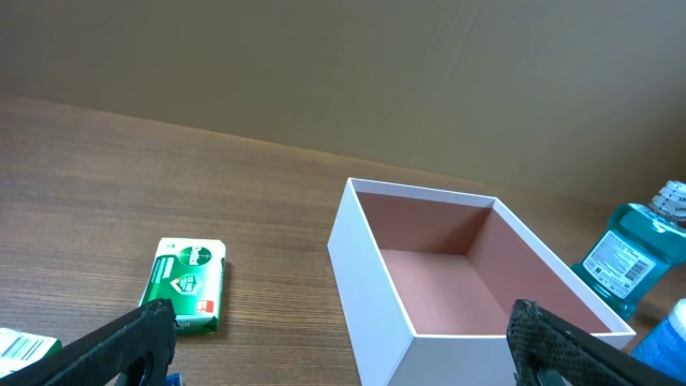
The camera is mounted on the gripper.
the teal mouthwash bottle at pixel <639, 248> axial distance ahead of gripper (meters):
0.245
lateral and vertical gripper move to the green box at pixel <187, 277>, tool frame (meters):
0.125 left, then 0.110 down
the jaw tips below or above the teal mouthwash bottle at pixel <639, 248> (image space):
below
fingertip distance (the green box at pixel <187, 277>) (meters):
0.223
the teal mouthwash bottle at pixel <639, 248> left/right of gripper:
right
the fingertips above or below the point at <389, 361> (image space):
above
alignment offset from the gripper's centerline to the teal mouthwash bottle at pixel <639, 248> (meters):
0.327 right, then 0.150 down
